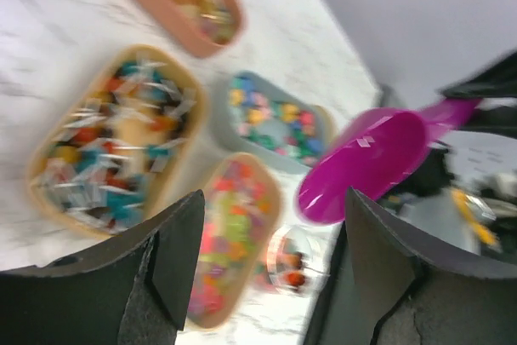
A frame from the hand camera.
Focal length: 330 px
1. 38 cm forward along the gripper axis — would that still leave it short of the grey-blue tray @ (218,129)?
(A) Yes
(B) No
(B)
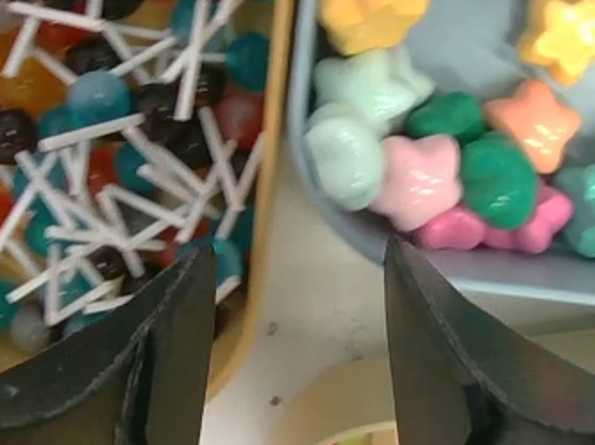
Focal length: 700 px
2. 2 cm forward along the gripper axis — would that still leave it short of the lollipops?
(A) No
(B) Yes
(B)
